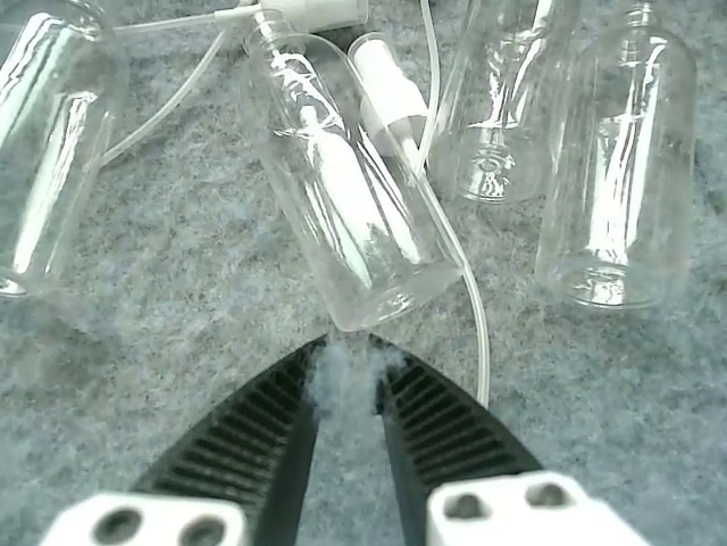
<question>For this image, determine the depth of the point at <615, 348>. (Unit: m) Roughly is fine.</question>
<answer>approximately 0.17m</answer>
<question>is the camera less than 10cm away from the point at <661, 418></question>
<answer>no</answer>
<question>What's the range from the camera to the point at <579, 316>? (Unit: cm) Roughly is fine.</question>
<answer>approximately 17cm</answer>
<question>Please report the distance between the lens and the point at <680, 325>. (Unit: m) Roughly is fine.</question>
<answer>approximately 0.17m</answer>
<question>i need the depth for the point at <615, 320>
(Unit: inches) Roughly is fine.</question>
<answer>approximately 7in</answer>
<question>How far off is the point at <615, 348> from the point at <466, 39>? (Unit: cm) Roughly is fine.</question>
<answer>approximately 13cm</answer>
